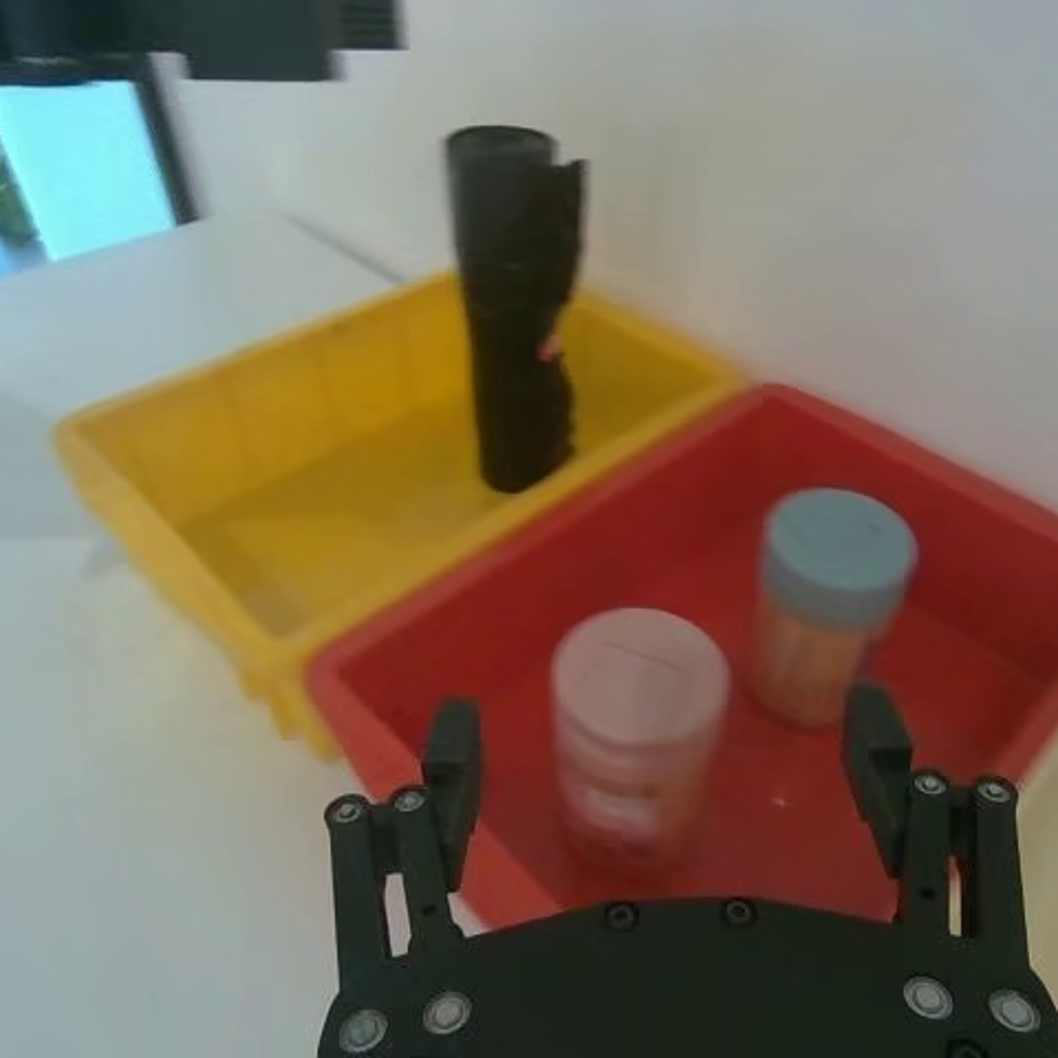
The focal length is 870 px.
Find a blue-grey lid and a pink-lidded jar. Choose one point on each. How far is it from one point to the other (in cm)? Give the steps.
Blue-grey lid: at (838, 552), depth ≈ 28.6 cm
Pink-lidded jar: at (638, 673), depth ≈ 24.5 cm
Gap in the image plane ≈ 7.4 cm
Depth gap = 28.6 - 24.5 = 4.1 cm
Distance = √(gap in the image plane² + depth gap²) = √(7.4² + 4.1²) = 8.5 cm
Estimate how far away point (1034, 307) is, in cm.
31.9
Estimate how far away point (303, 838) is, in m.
0.305
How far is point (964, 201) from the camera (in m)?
0.318
